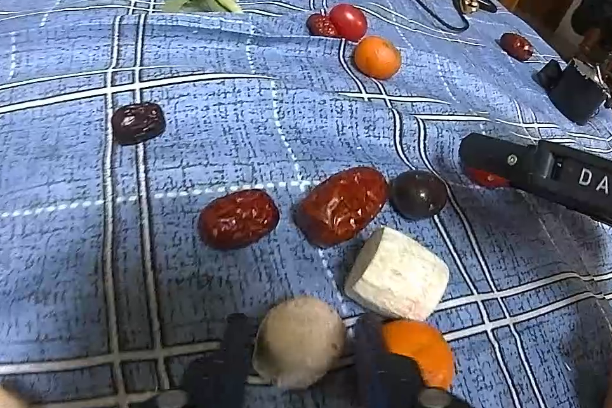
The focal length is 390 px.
- In a camera frame with z pointing forward, is the z-offset from the dark red date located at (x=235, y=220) to the red tomato located at (x=348, y=19) negative or positive?
A) positive B) negative
- A
- If someone said the dark red date is to the right of the red tomato located at (x=348, y=19) in this photo, would they be wrong?
A) yes B) no
- A
- To bring the red tomato located at (x=348, y=19) into the middle of the view after focusing on the dark red date, should I tell the operator to pan right or left?
A) right B) left
- A
- Pulling a blind down over this picture from the top, which disappears first: the beige ball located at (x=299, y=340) or the dark red date?
A) the dark red date B) the beige ball
- A
- If the red tomato located at (x=348, y=19) gets picked up only if it is not farther from the camera than the beige ball, does the red tomato located at (x=348, y=19) get picked up?
A) yes B) no
- B
